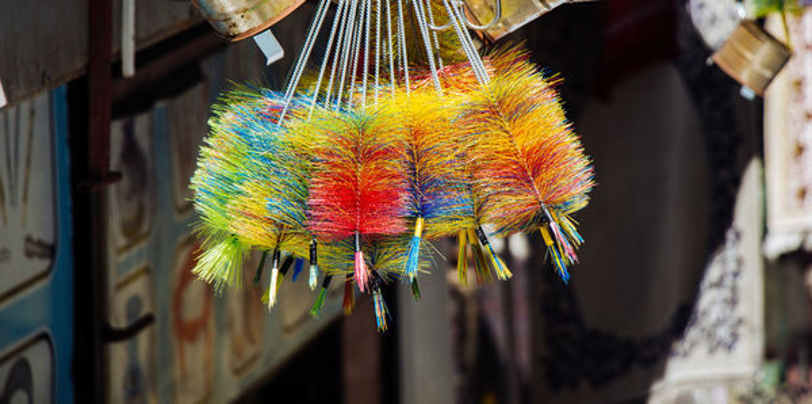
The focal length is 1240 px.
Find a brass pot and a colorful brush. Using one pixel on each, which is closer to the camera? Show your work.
Brass pot: pixel (751, 56), depth ≈ 130.2 cm
Colorful brush: pixel (527, 160), depth ≈ 85.7 cm
Depths: 85.7 < 130.2
Answer: colorful brush
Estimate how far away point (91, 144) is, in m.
1.08
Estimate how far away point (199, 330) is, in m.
1.33
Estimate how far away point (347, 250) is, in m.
0.87
